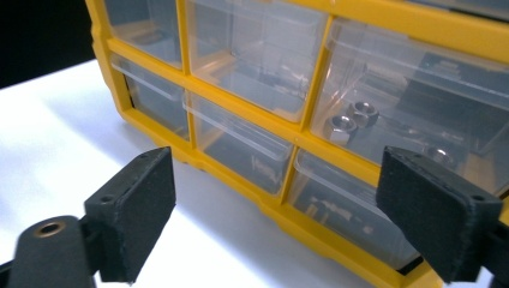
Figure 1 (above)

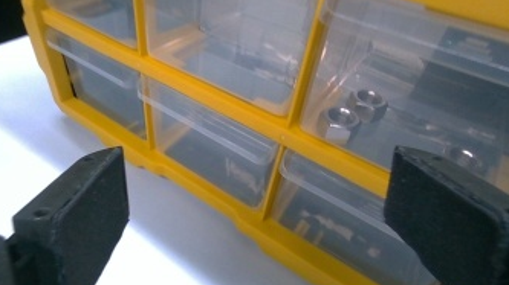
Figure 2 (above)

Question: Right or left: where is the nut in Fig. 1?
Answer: right

